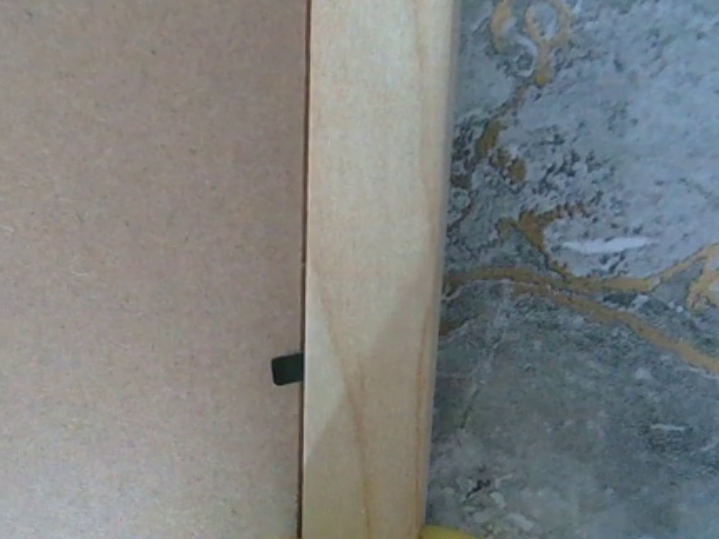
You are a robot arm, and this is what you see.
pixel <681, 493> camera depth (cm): 8.7
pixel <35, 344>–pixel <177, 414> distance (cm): 2.6
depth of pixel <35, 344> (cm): 10.3
